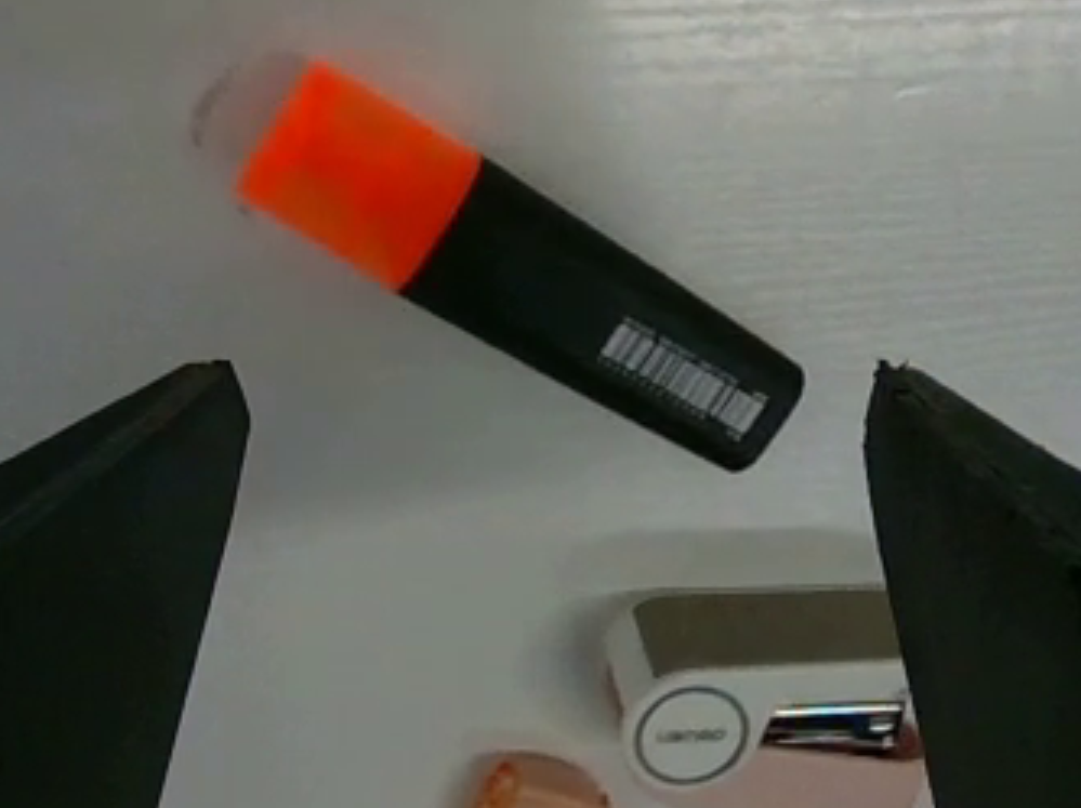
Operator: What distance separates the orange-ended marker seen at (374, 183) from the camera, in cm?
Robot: 20.5
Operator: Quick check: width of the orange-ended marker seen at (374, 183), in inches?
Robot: 1.0
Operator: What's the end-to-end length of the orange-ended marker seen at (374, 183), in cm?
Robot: 10.3
